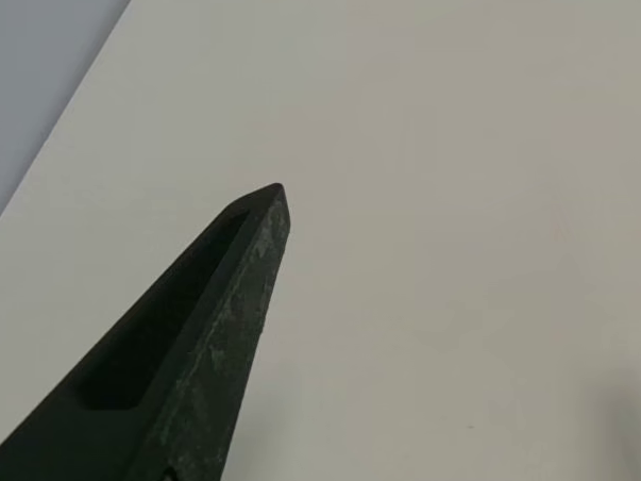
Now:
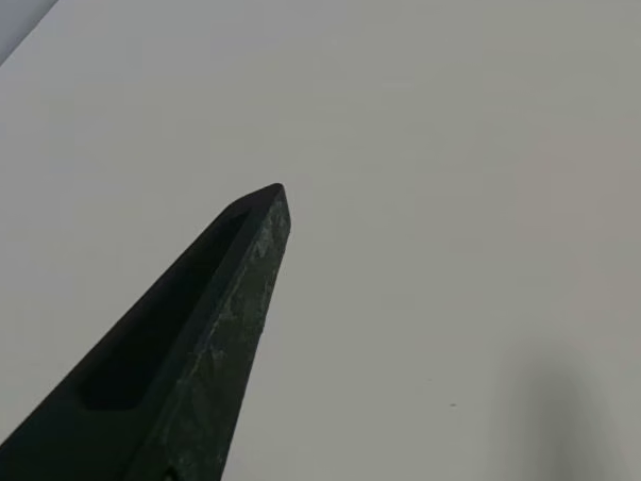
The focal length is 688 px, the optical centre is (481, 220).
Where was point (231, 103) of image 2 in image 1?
[231, 172]
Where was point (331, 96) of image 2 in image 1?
[322, 146]
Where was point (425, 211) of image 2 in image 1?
[424, 240]
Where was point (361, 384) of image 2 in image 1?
[382, 421]
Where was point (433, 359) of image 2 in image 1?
[447, 384]
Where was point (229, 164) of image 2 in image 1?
hidden
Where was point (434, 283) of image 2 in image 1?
[440, 310]
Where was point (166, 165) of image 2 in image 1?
[178, 243]
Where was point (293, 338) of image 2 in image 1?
[314, 388]
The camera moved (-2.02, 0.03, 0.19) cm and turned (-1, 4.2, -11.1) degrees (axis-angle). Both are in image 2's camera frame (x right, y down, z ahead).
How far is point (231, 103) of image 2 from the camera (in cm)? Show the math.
In image 1: (231, 172)
Lens distortion: small
Corrected for the turn = (231, 172) rotated by (1, -4.2, 11.1) degrees = (188, 105)
Parallax in x = 188 - 231 = -43 px
Pixels from centre = 188 - 481 = -293 px
Depth = (focal length * move right - pixels from centre * move ahead) / parallax = (688 * (-2.02) - (-293) * 0.19) / (-43) = (-1389.76 - (-55.67)) / (-43) = -1334.09 / (-43) = 31.0 cm
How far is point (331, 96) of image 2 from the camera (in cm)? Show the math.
In image 1: (322, 146)
Lens distortion: small
Corrected for the turn = (322, 146) rotated by (1, -4.2, 11.1) degrees = (287, 98)
Parallax in x = 287 - 331 = -44 px
Pixels from centre = 287 - 481 = -194 px
Depth = (focal length * move right - pixels from centre * move ahead) / parallax = (688 * (-2.02) - (-194) * 0.19) / (-44) = (-1389.76 - (-36.86)) / (-44) = -1352.9 / (-44) = 30.7 cm
